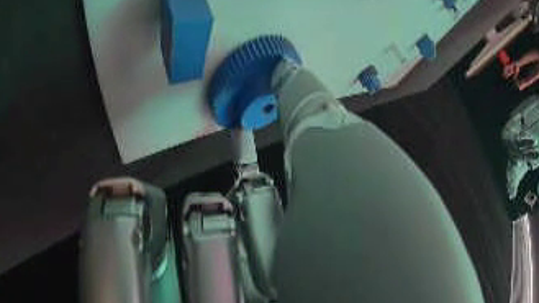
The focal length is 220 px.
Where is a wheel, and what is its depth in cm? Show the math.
Location: (253, 81)
Endpoints: (229, 128), (270, 35)
Size in pixels = √((270 - 229)² + (128 - 35)²) = 102 px
Real size ≈ 5.2 cm
Depth = focal length × real size / size in pixels = 220 × 5.2 / 102 = 11.2 cm
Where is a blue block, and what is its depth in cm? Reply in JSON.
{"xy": [185, 25], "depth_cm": 5.1}
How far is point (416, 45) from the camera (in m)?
0.246
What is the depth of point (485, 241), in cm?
121.7
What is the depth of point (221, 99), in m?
0.112
